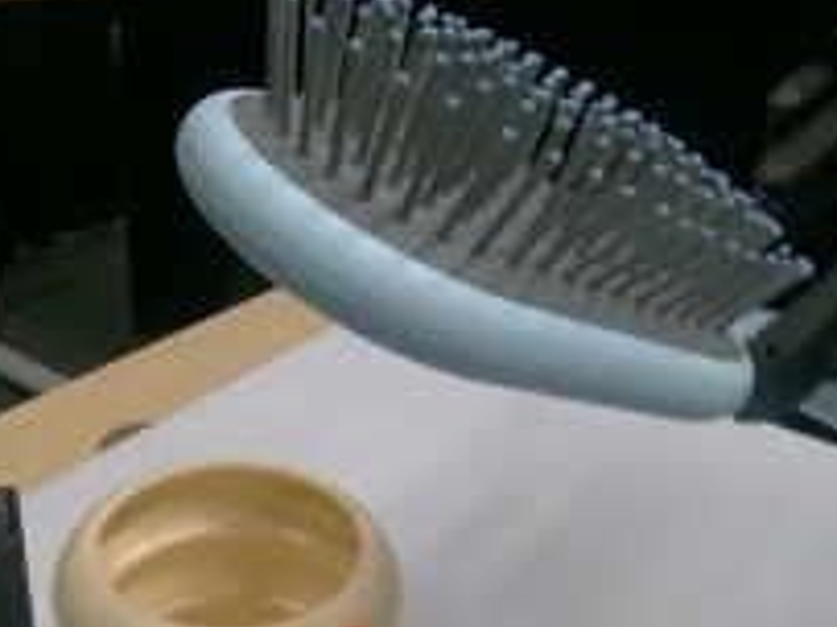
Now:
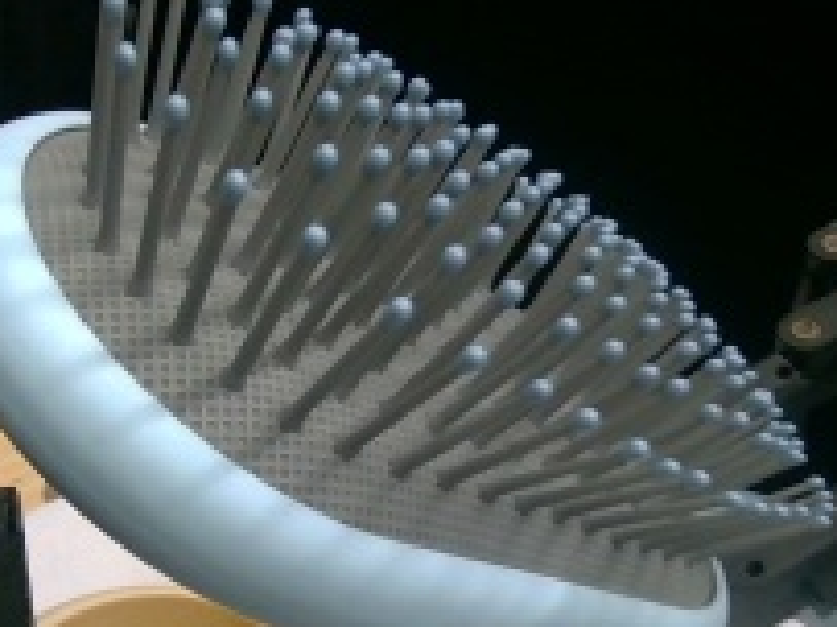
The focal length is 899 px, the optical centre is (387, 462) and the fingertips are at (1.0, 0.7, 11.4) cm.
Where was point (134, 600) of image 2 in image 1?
[199, 472]
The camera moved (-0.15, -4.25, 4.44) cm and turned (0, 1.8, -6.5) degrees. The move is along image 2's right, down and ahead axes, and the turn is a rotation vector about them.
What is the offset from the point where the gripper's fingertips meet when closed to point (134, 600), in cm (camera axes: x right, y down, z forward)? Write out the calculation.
In image 1: (199, 472)
Lens distortion: small
Corrected for the turn = (199, 472) rotated by (0, -1.8, 6.5) degrees = (169, 449)
Parallax in y = 449 − 600 = -151 px
Pixels from centre = 449 − 462 = -13 px
Depth = (focal length × move down − pixels from centre × move ahead) / parallax = (899 × (-4.25) − (-13) × 4.44) / (-151) = (-3820.75 − (-57.72)) / (-151) = -3763.03 / (-151) = 24.9 cm
Right of the camera = (x − centre x) × depth / focal length = (134 − 387) × 24.9 / 899 = -7.0 cm
Down from the camera = (y − centre y) × depth / focal length = (600 − 462) × 24.9 / 899 = 3.8 cm
From the fingertips = (right, down, depth) − fingertips = (-7.0, 3.8, 24.9) − (1.0, 0.7, 11.4) = (-8.0, 3.1, 13.5) cm
Is that point where the fingertips would close? no
